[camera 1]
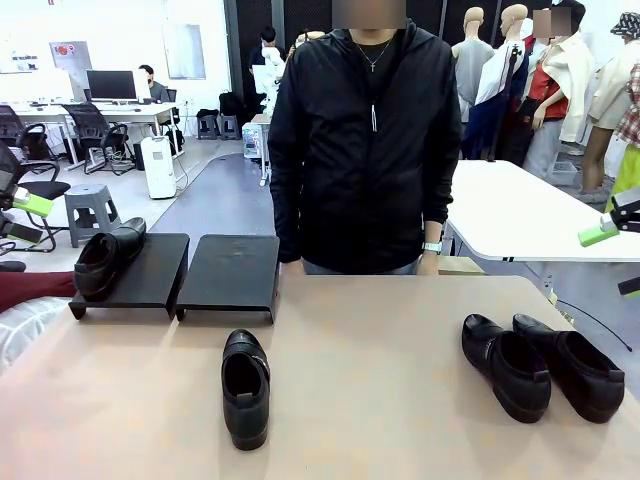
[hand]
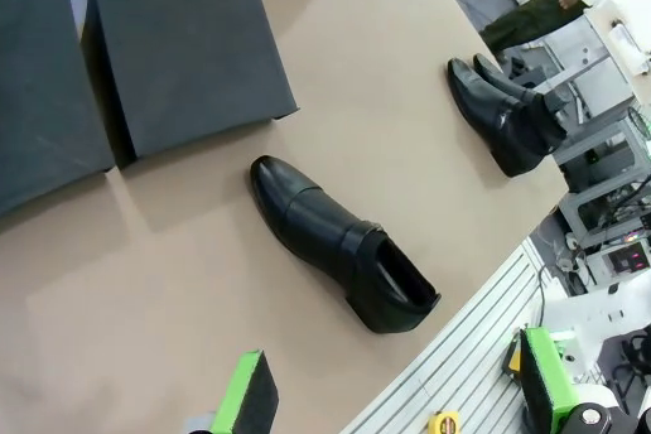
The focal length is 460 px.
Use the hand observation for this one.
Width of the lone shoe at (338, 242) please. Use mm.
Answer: 77
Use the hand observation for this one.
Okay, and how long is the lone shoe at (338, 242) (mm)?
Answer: 269
